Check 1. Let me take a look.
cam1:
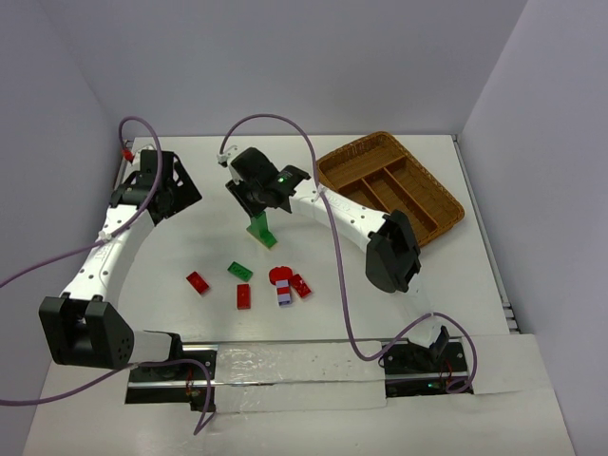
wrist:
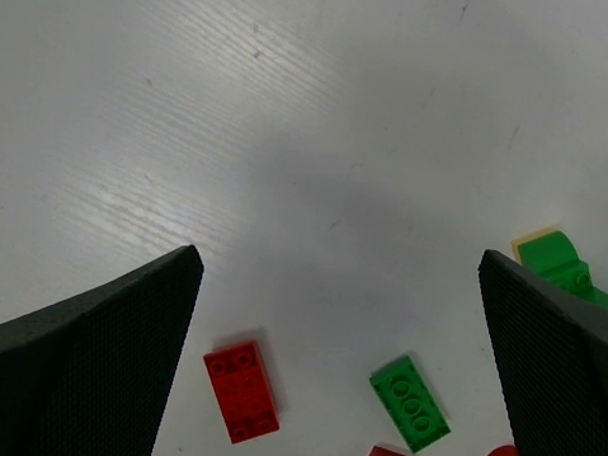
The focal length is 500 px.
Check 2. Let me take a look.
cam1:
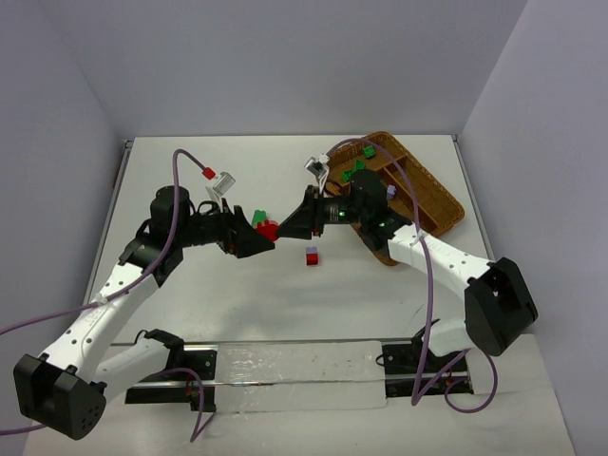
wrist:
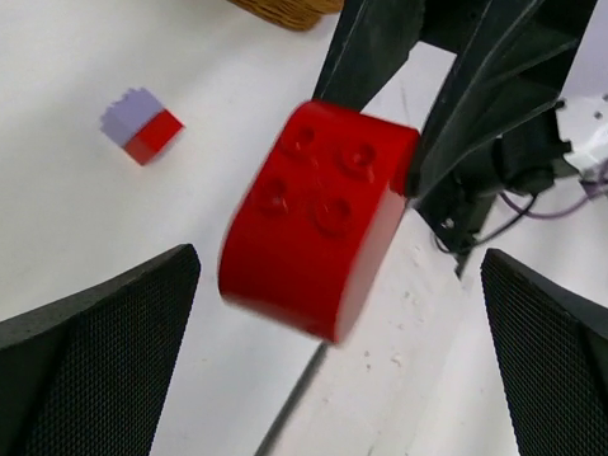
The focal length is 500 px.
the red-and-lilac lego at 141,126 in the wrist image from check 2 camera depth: 0.33 meters
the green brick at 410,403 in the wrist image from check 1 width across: 0.03 meters
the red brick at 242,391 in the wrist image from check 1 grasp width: 0.03 meters
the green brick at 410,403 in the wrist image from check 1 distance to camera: 0.34 meters
